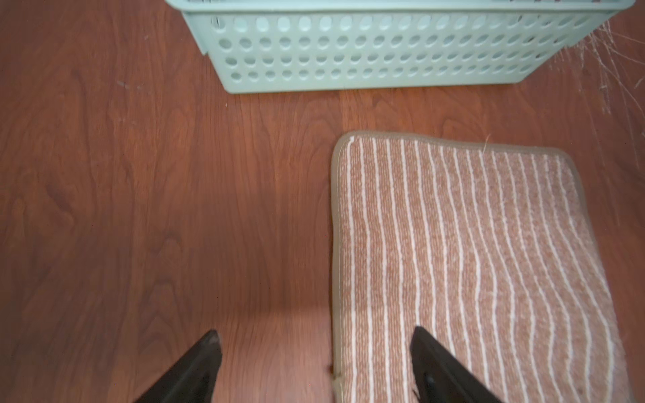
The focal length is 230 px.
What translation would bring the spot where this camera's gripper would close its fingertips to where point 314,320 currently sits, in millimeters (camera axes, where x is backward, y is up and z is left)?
(-81, -33, 3)

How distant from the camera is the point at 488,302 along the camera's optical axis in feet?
0.61

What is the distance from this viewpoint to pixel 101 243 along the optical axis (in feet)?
0.59

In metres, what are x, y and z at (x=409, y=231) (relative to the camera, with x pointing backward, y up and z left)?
(-0.196, -0.021, -0.079)

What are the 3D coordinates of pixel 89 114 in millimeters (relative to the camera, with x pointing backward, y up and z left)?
(-202, 77, 205)

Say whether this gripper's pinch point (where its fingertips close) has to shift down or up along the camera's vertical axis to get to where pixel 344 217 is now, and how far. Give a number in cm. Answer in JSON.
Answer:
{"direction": "up", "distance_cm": 4.0}

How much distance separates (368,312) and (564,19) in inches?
10.72

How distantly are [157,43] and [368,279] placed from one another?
291mm

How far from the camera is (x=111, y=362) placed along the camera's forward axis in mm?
162

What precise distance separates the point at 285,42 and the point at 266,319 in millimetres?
204

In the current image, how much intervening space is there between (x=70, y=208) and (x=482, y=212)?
0.35 m

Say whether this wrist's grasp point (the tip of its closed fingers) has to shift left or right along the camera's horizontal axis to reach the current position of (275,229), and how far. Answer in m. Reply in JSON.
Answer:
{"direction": "left", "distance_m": 0.036}

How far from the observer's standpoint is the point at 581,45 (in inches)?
10.06

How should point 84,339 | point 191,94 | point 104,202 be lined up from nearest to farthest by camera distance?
point 84,339 < point 104,202 < point 191,94

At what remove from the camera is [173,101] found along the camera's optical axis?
210mm

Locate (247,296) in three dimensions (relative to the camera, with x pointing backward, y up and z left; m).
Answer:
(-0.177, -0.067, 0.056)

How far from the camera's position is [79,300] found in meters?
0.17

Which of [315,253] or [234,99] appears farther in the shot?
[234,99]

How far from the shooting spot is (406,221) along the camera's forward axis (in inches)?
7.79

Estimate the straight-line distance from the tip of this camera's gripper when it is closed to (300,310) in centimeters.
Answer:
8.7

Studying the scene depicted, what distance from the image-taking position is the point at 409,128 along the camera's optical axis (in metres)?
0.22

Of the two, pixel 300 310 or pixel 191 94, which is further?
pixel 191 94

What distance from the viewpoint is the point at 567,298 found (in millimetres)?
191

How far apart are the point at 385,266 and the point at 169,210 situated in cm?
18.5

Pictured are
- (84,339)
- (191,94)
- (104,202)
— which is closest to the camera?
(84,339)

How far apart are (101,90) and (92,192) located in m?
0.09
